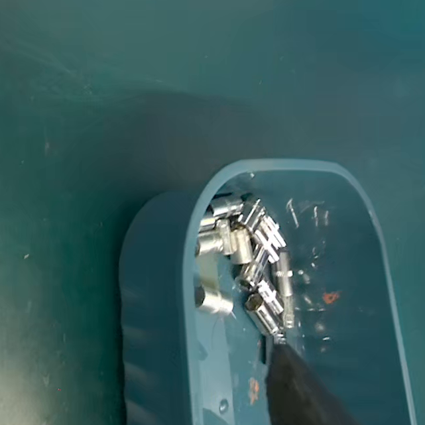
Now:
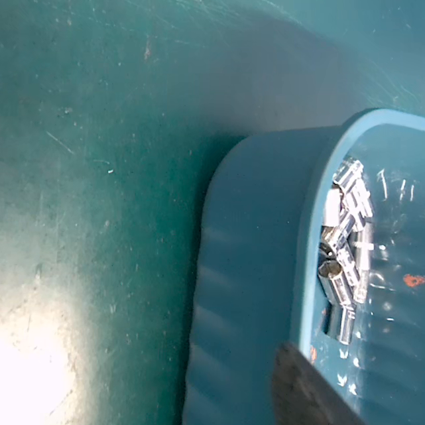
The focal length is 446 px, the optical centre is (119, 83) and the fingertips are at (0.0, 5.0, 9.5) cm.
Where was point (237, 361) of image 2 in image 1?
[156, 405]
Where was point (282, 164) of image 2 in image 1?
[166, 221]
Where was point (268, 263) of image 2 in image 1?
[166, 310]
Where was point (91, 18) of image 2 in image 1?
out of view
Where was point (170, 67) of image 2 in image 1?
[70, 155]
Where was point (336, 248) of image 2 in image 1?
[255, 282]
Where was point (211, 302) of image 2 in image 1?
[134, 357]
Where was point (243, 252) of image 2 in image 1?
[151, 307]
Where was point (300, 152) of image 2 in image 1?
[178, 208]
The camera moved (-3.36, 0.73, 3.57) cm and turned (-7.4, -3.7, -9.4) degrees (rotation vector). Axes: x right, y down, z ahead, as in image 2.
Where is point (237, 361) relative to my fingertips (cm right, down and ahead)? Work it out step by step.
Match in image 1: (156, 405)
Lens distortion: small
Without the rotation = (156, 405) rotated by (7.4, 3.7, 9.4) degrees = (136, 329)
Parallax in x = 136 − 237 = -101 px
Pixels from centre = 136 − 119 = 17 px
Depth = (focal length × move right − pixels from centre × move ahead) ÷ parallax = (446 × (-3.36) − 17 × 3.57) ÷ (-101) = (-1498.56 − 60.69) ÷ (-101) = -1559.25 ÷ (-101) = 15.4 cm
Right of the camera ≈ 4.1 cm
Down from the camera ≈ 8.9 cm
Offset = (right, down, depth) − fingertips = (4.1, 8.9, 15.4) − (0.0, 5.0, 9.5) = (4.1, 3.9, 5.9) cm
Between the fingers? no
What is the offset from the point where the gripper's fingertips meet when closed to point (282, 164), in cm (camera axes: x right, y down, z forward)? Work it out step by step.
Match in image 1: (166, 221)
Lens distortion: small
Without the rotation = (166, 221) rotated by (7.4, 3.7, 9.4) degrees = (175, 169)
Parallax in x = 175 − 282 = -107 px
Pixels from centre = 175 − 119 = 56 px
Depth = (focal length × move right − pixels from centre × move ahead) ÷ parallax = (446 × (-3.36) − 56 × 3.57) ÷ (-107) = (-1498.56 − 199.92) ÷ (-107) = -1698.48 ÷ (-107) = 15.9 cm
Right of the camera ≈ 5.8 cm
Down from the camera ≈ 2.7 cm
Offset = (right, down, depth) − fingertips = (5.8, 2.7, 15.9) − (0.0, 5.0, 9.5) = (5.8, -2.3, 6.4) cm
Between the fingers? no
